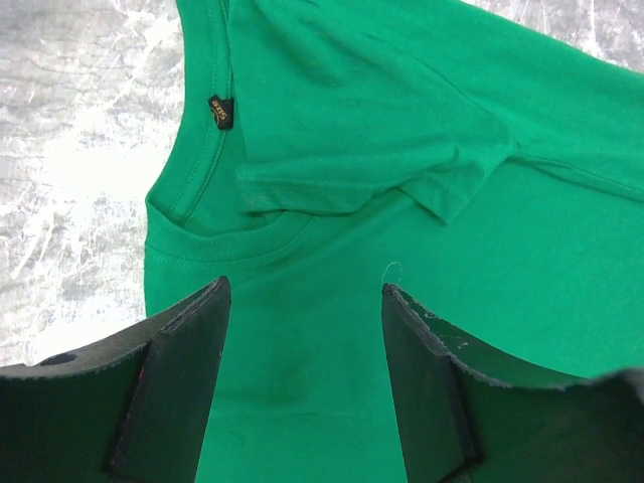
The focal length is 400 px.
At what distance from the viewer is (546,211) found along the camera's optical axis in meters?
0.29

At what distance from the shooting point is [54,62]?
209mm

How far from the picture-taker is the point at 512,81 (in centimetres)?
27.7

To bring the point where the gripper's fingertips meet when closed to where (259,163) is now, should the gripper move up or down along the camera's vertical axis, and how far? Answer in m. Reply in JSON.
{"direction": "up", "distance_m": 0.065}

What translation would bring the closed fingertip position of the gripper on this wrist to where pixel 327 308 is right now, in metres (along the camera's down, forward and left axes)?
(0.023, 0.103, -0.010)

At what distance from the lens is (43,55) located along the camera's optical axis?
0.21 metres

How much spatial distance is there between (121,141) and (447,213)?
0.675 ft

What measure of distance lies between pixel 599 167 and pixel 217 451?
1.115 feet

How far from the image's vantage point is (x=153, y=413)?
0.08 m

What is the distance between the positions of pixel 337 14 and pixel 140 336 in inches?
9.00

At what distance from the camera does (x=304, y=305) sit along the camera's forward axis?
0.25 m

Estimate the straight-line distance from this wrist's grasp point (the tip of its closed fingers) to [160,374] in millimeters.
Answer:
70

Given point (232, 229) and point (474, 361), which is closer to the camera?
point (474, 361)

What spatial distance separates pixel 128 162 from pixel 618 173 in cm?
35.3

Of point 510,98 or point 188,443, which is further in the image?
point 510,98

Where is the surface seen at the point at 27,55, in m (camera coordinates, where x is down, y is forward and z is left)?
(-0.099, 0.206, 0.155)

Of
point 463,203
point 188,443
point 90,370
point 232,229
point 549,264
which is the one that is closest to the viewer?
point 90,370

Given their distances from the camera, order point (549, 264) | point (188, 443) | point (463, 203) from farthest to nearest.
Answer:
point (549, 264) → point (463, 203) → point (188, 443)

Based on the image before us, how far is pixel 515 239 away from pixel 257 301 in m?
0.19

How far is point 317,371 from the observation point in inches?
9.92

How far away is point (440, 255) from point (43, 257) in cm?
24.0

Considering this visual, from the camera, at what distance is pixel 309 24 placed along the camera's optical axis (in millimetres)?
237

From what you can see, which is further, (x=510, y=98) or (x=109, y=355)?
(x=510, y=98)

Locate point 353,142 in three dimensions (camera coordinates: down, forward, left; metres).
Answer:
(-0.064, 0.247, -0.021)

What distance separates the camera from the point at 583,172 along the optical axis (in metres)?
0.29

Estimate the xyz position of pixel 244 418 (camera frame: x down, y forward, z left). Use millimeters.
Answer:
(107, 242, 47)

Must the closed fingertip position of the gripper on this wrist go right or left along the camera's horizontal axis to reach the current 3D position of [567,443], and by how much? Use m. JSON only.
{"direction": "right", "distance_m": 0.034}
